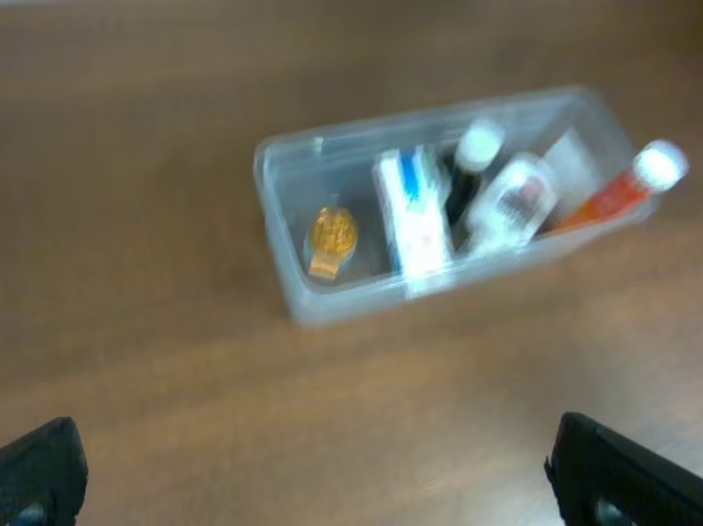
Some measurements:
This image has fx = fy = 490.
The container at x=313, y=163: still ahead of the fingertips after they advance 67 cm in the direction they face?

no

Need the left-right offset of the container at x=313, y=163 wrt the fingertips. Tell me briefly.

Roughly 0.8 cm to the left.

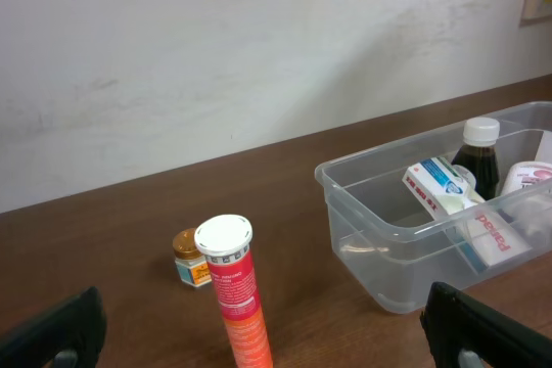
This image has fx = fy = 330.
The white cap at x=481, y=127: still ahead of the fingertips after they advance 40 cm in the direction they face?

no

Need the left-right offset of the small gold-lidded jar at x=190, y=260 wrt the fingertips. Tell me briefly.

Roughly 7.7 cm to the left.

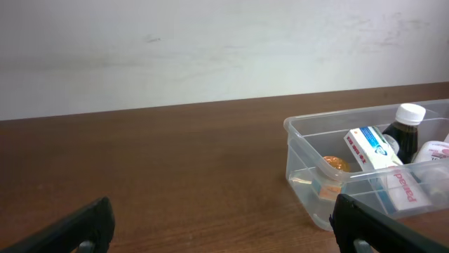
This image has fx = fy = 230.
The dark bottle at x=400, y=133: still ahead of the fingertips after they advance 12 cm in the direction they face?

yes

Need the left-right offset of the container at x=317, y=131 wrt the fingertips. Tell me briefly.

Roughly 13.7 cm to the right.

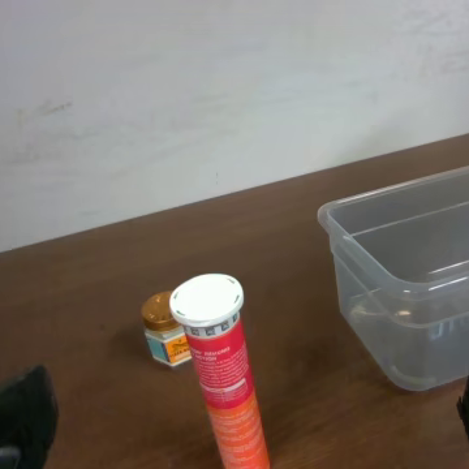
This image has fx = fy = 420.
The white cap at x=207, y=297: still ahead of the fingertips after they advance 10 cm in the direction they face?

no

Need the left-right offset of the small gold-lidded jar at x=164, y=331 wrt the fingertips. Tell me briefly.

Roughly 7.7 cm to the left.

